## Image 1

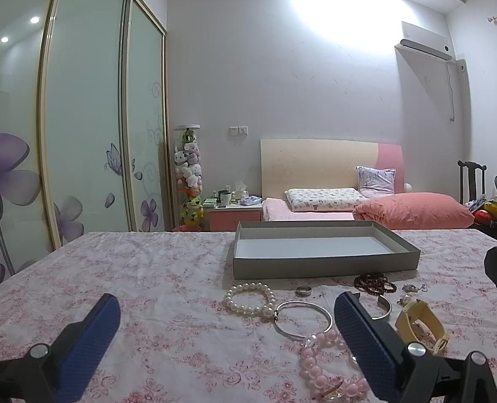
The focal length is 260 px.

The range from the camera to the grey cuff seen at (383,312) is 27.7 cm.
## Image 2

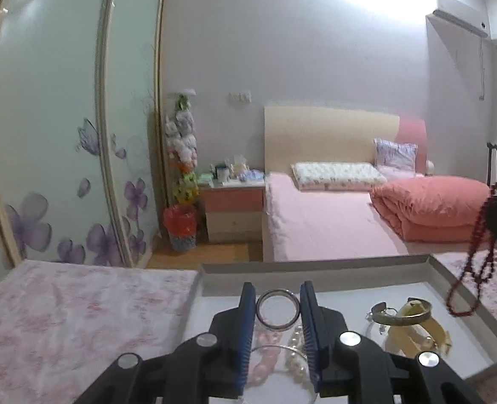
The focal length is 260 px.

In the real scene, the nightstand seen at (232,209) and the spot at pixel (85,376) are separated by 177.2 cm, point to point.
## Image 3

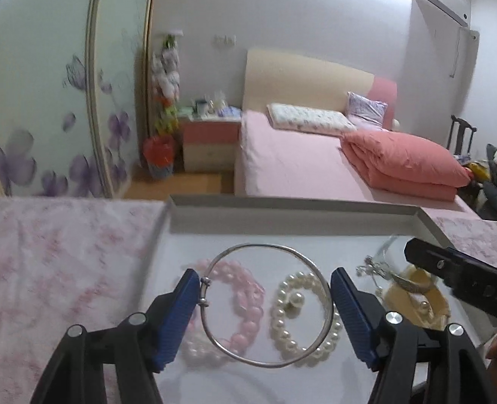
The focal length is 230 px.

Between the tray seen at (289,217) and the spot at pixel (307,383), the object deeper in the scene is the tray seen at (289,217).
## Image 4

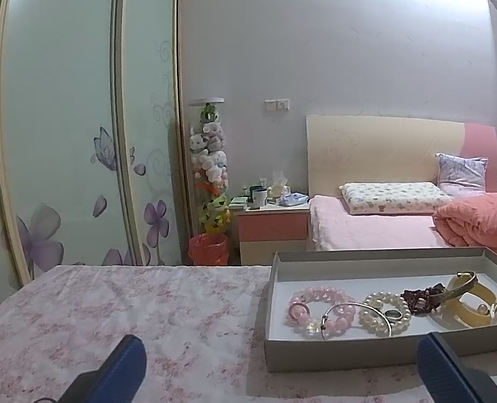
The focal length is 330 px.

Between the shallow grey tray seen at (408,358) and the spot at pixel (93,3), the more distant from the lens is the spot at pixel (93,3).
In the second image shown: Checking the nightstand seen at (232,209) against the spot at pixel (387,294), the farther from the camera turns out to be the nightstand seen at (232,209).
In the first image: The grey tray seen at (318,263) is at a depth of 37.6 cm.
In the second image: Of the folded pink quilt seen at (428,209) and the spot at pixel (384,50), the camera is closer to the folded pink quilt seen at (428,209).
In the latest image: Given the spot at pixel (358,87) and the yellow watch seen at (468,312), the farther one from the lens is the spot at pixel (358,87).
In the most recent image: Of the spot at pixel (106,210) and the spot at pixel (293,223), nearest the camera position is the spot at pixel (106,210).
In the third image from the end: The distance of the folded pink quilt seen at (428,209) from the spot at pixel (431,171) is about 142.2 cm.
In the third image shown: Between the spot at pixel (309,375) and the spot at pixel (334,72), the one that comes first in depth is the spot at pixel (309,375).
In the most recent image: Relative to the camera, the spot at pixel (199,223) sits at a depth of 238.7 cm.
